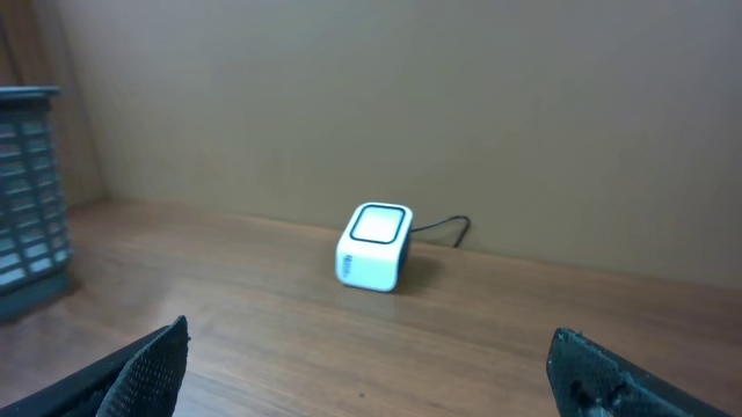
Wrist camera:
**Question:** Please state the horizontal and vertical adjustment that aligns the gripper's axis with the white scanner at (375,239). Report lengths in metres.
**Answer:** right: 0.008, down: 0.189

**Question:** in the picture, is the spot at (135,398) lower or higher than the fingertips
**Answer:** lower

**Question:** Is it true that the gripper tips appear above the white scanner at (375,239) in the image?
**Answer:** no

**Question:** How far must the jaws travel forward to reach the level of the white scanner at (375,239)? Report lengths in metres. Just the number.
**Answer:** 0.392

